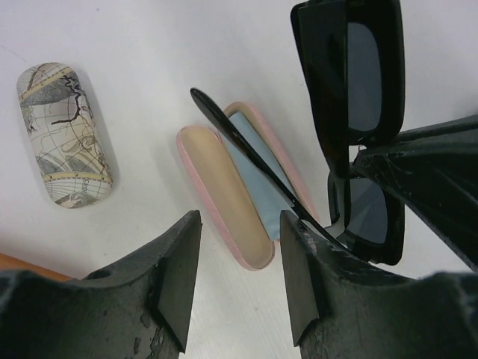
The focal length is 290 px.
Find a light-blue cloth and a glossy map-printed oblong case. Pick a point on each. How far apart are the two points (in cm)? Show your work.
Light-blue cloth: pixel (269, 202), depth: about 31.6 cm
Glossy map-printed oblong case: pixel (57, 114), depth: about 28.9 cm
Offset across the image: about 23.4 cm
Depth offset = 31.6 - 28.9 = 2.7 cm
Straight-line distance = sqrt(offset across the image^2 + depth offset^2) = sqrt(23.4^2 + 2.7^2) = 23.6 cm
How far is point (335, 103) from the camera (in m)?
0.13
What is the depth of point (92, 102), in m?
0.33
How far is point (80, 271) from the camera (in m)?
0.30
